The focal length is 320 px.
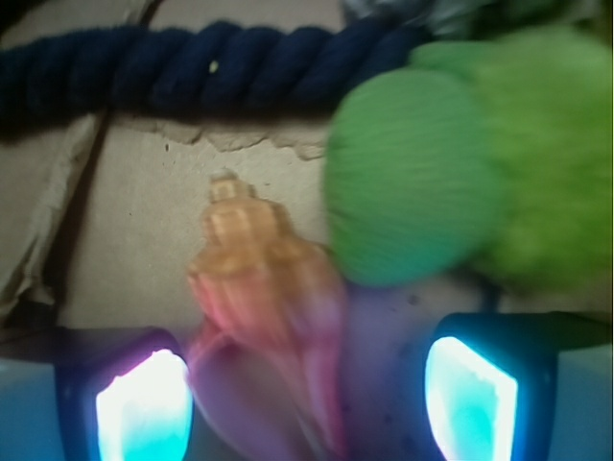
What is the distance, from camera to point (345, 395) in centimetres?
7.5

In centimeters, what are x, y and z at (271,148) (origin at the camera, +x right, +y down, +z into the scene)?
(-0.5, -2.2, 8.1)

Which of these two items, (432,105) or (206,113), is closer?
(432,105)

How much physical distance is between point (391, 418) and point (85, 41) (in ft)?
0.38

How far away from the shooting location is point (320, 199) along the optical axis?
0.262ft

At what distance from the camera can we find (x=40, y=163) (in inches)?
3.18

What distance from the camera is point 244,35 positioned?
6.6 centimetres

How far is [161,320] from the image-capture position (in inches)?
3.02

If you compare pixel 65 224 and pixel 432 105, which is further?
pixel 65 224

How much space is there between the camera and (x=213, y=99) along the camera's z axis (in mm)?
73

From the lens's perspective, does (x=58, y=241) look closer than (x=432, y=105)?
No

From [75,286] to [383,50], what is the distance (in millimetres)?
90

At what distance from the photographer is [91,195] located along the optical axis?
79mm

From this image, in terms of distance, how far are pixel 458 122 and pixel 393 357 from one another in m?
0.06

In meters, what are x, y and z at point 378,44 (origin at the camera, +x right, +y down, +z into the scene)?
(0.018, -0.040, 0.064)

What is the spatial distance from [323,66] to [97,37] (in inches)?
2.05

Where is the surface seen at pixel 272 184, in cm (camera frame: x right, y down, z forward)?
(-0.5, -1.3, 8.1)

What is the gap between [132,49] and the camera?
6.8 cm

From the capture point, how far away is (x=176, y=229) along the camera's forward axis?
7.9 cm
